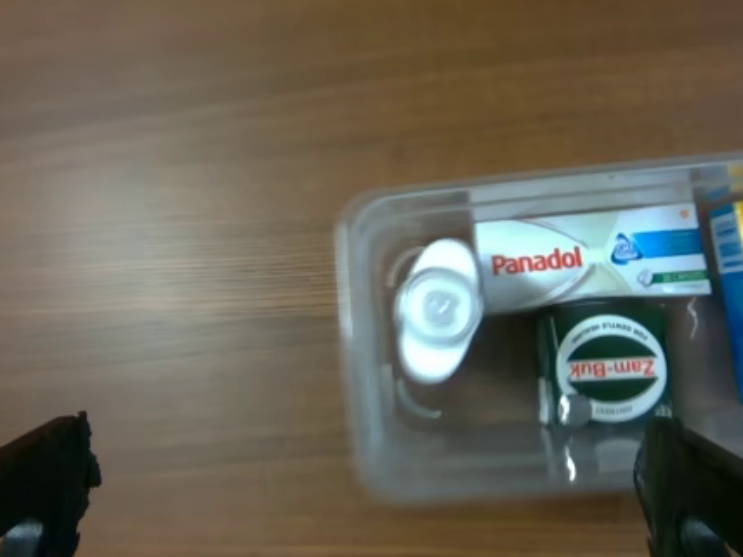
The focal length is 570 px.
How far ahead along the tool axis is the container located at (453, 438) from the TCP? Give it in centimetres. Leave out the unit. 17.8
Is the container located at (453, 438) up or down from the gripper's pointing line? down
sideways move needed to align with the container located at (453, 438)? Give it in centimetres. right 5.1
